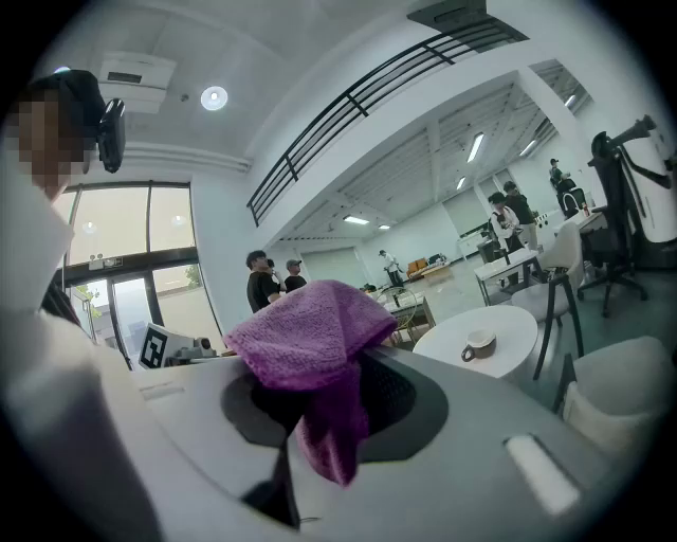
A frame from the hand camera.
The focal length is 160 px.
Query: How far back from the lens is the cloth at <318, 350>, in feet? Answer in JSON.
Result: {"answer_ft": 0.3}
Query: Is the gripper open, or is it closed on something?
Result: Closed on something
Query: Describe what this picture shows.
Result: A fisheye view of a bright white room with a purple cloth held at the gripper, tables and chairs to the right, several people in the background, and a black-railed balcony above.
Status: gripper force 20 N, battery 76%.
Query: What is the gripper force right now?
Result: 20 N
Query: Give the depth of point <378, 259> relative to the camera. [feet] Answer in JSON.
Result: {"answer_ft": 16.0}
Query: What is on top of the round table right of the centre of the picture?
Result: It is a cup, white on top and brown lower down.
